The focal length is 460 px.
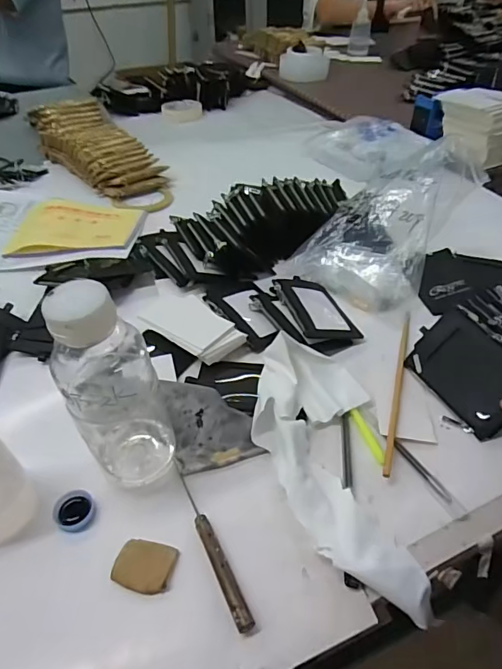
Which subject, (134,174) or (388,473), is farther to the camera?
(134,174)

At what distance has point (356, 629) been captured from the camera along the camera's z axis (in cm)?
31.2

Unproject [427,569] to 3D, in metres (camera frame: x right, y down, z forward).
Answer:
(0.130, 0.173, 0.339)

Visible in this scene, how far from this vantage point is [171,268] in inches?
23.19

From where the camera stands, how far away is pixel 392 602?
1.055 feet

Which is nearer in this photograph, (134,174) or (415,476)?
(415,476)

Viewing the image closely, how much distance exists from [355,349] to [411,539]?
8.31 inches

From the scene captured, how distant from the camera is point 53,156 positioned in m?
0.88

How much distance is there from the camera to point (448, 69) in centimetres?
113.9

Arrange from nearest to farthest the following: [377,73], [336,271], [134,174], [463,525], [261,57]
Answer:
[463,525] → [336,271] → [134,174] → [377,73] → [261,57]

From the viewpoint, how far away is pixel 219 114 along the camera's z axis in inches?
47.80

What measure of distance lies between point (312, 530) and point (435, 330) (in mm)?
248

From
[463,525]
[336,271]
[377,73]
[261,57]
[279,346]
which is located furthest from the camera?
[261,57]

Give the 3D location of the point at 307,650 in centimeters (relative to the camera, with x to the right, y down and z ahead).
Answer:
(3.7, 20.7, 30.2)

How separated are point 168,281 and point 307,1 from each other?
1.75 m

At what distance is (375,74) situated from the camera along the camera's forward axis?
1345 mm

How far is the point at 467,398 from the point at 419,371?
0.05 m

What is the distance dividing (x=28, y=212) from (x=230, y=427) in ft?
1.78

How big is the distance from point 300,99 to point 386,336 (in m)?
0.99

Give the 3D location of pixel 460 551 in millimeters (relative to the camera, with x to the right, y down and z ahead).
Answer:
(161, 166, 353)

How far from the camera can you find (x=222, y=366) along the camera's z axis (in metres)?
0.48

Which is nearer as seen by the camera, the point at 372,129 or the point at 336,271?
the point at 336,271

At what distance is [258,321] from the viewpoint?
0.53 metres
